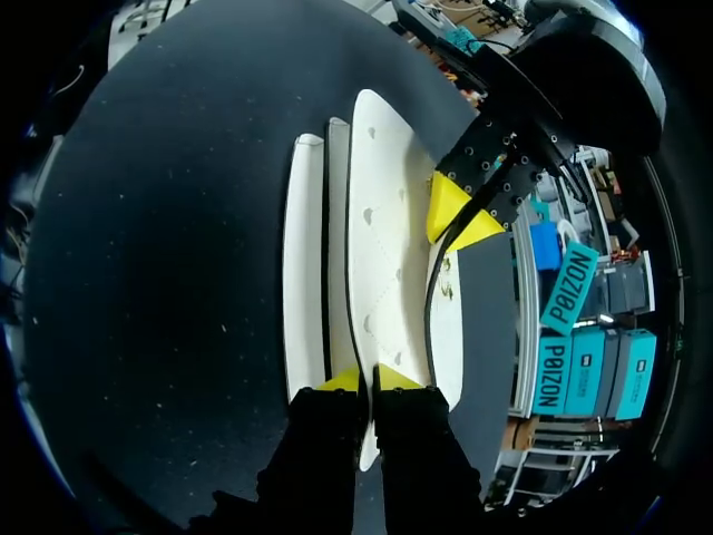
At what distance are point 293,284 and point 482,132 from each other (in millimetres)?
141

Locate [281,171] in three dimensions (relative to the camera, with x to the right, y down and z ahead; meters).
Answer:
(-0.059, -0.071, 0.140)

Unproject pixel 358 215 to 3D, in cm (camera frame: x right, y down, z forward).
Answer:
(-0.5, -2.7, 10.1)

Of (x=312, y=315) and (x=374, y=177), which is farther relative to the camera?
(x=312, y=315)

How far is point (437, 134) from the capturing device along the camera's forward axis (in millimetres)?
303

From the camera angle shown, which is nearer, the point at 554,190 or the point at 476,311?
the point at 476,311

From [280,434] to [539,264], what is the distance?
0.987 meters

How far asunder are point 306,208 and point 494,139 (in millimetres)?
123

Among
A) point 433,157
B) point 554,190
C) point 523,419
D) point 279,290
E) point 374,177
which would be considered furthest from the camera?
point 554,190

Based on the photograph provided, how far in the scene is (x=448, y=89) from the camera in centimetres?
41.5

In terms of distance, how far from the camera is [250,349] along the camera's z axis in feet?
0.381

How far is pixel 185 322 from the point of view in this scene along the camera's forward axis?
0.094 m

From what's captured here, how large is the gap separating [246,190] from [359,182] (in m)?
0.074

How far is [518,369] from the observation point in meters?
0.768

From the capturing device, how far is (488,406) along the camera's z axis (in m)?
0.323

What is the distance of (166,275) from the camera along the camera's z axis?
0.089 meters

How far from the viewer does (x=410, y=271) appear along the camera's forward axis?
13.2cm

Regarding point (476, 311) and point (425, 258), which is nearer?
point (425, 258)

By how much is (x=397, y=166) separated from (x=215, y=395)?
16.7cm

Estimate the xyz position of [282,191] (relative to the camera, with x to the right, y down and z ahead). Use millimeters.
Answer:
(-57, -56, 140)

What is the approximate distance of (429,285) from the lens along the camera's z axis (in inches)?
5.48

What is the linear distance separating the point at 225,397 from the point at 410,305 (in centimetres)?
11.9

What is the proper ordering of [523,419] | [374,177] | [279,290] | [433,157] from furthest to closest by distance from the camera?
[523,419], [433,157], [279,290], [374,177]
